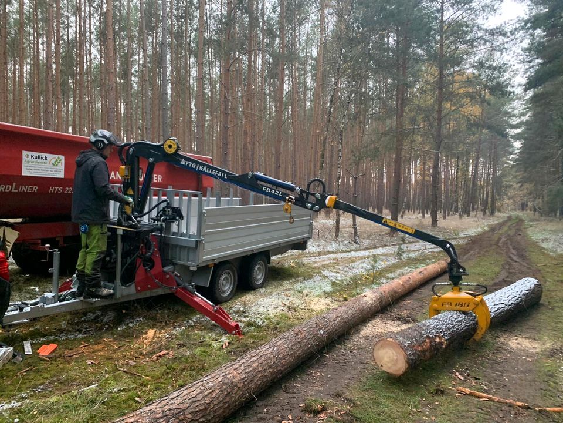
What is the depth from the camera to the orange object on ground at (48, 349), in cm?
411.7
